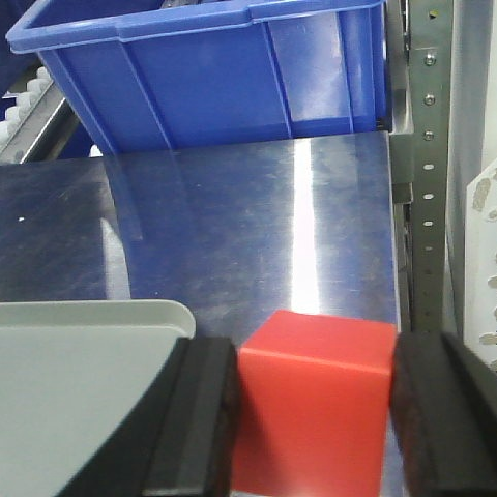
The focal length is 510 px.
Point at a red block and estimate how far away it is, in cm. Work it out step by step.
Position in the image: (315, 372)
Edge pixels: (242, 400), (386, 414)
Size in pixels = √((386 - 242)² + (414 - 400)²) = 145 px
Physical size ≈ 3.0 cm
Depth = focal length · physical size / size in pixels = 510 · 3.0 / 145 = 10.6 cm
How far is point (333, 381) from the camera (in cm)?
10.4
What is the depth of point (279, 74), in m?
0.487
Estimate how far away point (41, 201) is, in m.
0.508
